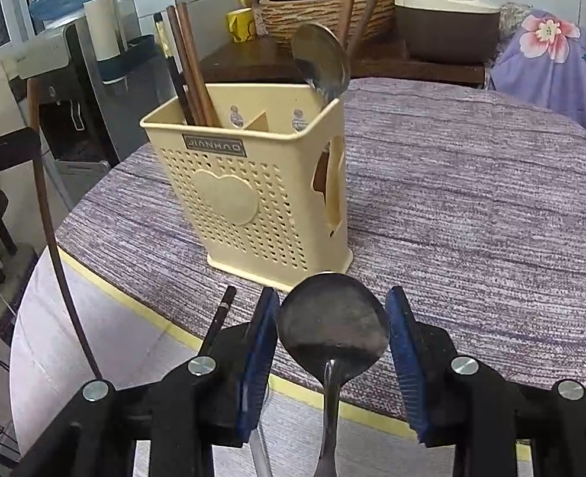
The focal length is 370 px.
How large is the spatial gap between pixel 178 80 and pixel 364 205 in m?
0.220

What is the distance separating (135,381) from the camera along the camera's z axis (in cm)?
26.6

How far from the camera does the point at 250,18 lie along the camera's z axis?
1025 millimetres

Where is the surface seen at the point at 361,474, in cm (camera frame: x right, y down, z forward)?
(3.8, 14.9, 19.1)

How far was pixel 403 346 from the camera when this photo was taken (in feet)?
0.301

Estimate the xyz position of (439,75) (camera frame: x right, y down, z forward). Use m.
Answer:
(0.307, -0.344, 0.672)

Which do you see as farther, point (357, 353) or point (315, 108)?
point (315, 108)

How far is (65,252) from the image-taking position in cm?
40.5

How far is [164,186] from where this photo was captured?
46.8 cm

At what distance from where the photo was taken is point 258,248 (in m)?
0.286

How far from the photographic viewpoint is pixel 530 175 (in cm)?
35.4

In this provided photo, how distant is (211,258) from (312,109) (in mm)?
176

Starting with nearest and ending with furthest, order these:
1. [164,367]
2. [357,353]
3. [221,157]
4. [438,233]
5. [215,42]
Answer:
[357,353], [221,157], [164,367], [438,233], [215,42]

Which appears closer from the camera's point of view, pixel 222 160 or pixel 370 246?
pixel 222 160

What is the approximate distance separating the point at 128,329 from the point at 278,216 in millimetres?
185

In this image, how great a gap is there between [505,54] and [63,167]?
1311 mm

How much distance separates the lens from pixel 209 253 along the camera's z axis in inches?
13.40

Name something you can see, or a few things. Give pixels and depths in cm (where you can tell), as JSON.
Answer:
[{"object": "table", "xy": [509, 208], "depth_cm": 32.4}, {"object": "cream perforated utensil holder", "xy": [261, 190], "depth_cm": 23.3}, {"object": "metal spoon", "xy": [321, 63], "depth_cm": 18.9}, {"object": "black chopstick", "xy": [213, 332]}]
